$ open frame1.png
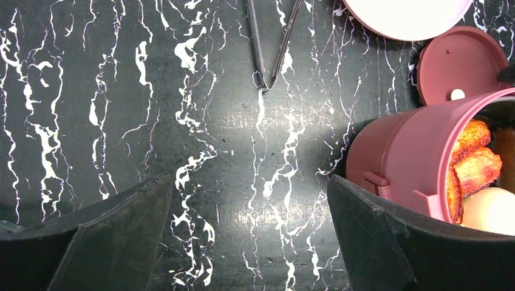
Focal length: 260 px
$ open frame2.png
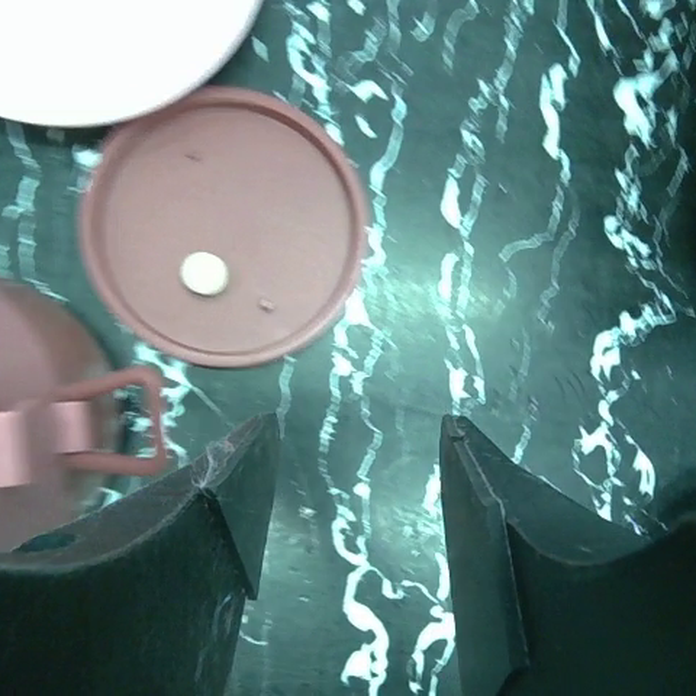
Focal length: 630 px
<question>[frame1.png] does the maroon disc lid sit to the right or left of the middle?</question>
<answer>Right.</answer>
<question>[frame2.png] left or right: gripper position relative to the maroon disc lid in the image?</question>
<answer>Right.</answer>
